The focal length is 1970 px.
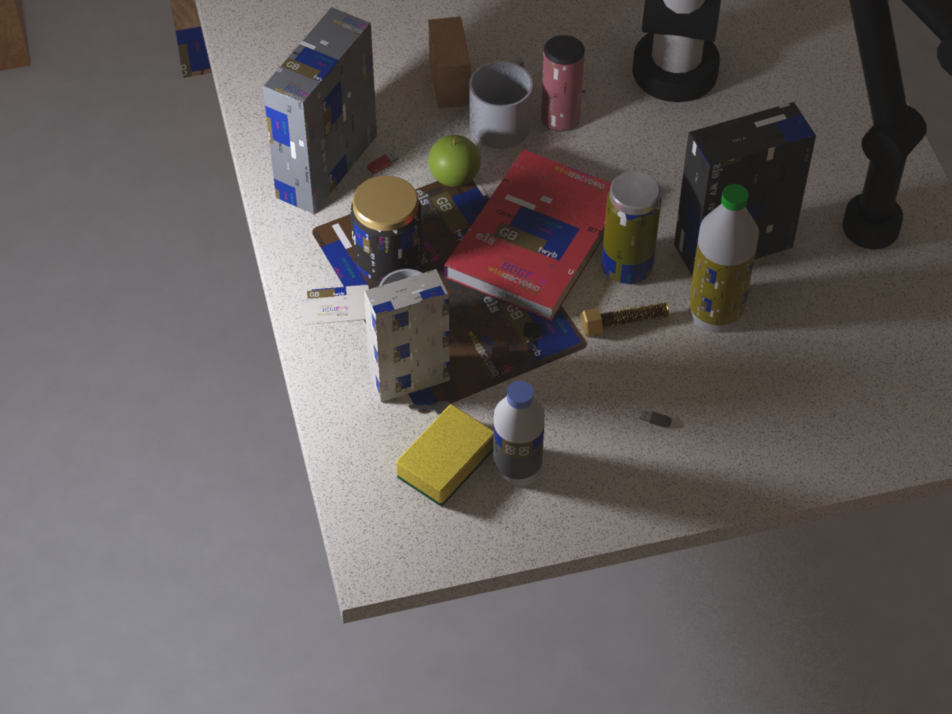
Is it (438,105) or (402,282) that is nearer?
(402,282)

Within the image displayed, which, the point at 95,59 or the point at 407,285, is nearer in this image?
the point at 407,285

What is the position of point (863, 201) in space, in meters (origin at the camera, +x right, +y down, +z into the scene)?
(0.489, -0.196, 2.487)

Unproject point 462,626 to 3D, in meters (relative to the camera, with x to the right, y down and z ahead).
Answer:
(-0.020, 0.419, 3.068)

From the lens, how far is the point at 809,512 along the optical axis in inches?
90.33

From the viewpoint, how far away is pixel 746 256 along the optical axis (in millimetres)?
2331

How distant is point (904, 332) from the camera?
244.3 centimetres

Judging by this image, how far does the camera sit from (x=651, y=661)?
3033mm

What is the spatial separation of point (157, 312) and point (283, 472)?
1.334 ft

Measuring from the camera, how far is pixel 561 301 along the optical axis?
2.463 metres

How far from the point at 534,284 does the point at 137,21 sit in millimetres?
1679

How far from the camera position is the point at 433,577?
87.99 inches

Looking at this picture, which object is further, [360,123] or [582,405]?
[360,123]

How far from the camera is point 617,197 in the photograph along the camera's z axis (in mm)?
2376

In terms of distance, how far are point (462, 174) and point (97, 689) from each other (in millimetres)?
1036

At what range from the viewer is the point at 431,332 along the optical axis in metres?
2.304

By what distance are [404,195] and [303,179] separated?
15.9 cm

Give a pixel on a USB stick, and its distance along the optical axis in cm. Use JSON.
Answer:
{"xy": [382, 163], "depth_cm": 259.7}

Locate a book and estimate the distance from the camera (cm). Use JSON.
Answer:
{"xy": [533, 236], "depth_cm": 250.1}
